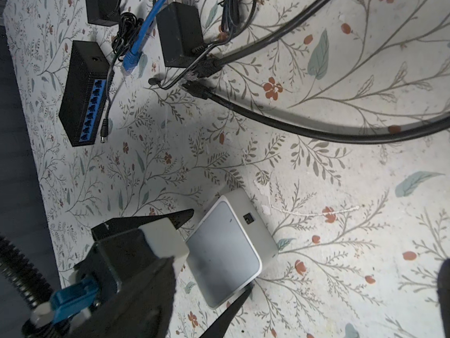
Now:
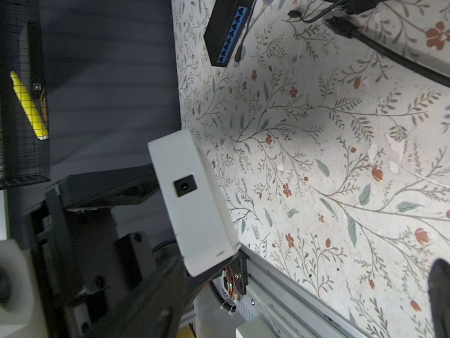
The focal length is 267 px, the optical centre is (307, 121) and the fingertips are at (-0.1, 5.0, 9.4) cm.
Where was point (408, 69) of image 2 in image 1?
[254, 120]
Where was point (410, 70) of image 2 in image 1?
[256, 121]
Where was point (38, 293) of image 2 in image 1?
out of view
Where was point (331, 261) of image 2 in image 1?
[235, 325]
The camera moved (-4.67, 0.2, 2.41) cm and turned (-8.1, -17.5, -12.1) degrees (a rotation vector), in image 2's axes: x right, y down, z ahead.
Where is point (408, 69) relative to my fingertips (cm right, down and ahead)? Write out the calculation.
Same point in image 1: (254, 120)
Lens distortion: small
Corrected for the turn = (254, 120) rotated by (8.1, 17.5, 12.1) degrees = (341, 80)
Shift in x = 341 - 408 = -67 px
Pixels from centre = 341 - 307 = 34 px
Depth = (focal length * move right - pixels from centre * move ahead) / shift = (267 * (-4.67) - 34 * 2.41) / (-67) = (-1246.89 - 81.94) / (-67) = -1328.83 / (-67) = 19.8 cm
Right of the camera: about 7.6 cm
Down from the camera: about -3.7 cm
Offset = (right, down, depth) - fingertips = (7.6, -3.7, 19.8) - (-0.1, 5.0, 9.4) = (7.7, -8.7, 10.4) cm
If I closed now, would that point be between the fingertips? no
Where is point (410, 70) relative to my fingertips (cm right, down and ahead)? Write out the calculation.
Same point in image 1: (256, 121)
Lens distortion: small
Corrected for the turn = (256, 121) rotated by (8.1, 17.5, 12.1) degrees = (343, 81)
Shift in x = 343 - 410 = -67 px
Pixels from centre = 343 - 307 = 36 px
Depth = (focal length * move right - pixels from centre * move ahead) / shift = (267 * (-4.67) - 36 * 2.41) / (-67) = (-1246.89 - 86.76) / (-67) = -1333.65 / (-67) = 19.9 cm
Right of the camera: about 7.8 cm
Down from the camera: about -3.6 cm
Offset = (right, down, depth) - fingertips = (7.8, -3.6, 19.9) - (-0.1, 5.0, 9.4) = (7.9, -8.6, 10.5) cm
If I closed now, would that point be between the fingertips? no
